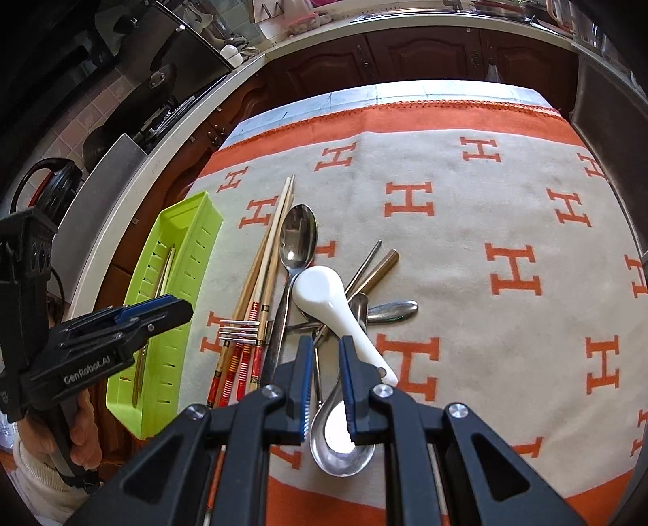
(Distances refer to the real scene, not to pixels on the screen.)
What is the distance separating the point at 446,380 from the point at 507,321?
0.203 ft

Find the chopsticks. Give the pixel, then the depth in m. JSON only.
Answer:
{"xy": [267, 251], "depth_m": 0.234}

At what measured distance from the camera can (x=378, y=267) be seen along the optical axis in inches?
7.42

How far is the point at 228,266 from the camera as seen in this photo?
26.2 cm

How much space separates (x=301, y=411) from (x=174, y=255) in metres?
0.330

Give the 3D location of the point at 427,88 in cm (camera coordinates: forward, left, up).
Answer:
(30.2, -17.5, 32.6)

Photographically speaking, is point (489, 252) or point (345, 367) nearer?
point (345, 367)

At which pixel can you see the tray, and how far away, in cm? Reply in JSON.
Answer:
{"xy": [190, 202], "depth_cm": 29.1}

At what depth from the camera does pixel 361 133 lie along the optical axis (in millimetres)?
279

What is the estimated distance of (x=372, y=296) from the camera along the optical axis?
7.37 inches

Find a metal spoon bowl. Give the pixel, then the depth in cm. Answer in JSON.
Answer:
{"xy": [340, 445], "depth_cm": 12.2}

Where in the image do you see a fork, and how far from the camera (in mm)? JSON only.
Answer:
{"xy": [239, 329], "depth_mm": 204}

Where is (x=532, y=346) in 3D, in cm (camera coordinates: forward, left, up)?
(12.3, -14.5, -4.8)

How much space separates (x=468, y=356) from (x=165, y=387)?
274 mm

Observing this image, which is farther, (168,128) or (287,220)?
(168,128)

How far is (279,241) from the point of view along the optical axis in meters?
0.235

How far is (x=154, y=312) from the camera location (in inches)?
5.74

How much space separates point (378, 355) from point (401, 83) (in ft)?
1.501

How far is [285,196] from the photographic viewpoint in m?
0.268

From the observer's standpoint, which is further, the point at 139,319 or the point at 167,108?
the point at 167,108

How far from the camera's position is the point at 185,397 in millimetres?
208

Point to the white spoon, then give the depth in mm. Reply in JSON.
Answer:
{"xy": [324, 291], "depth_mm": 181}
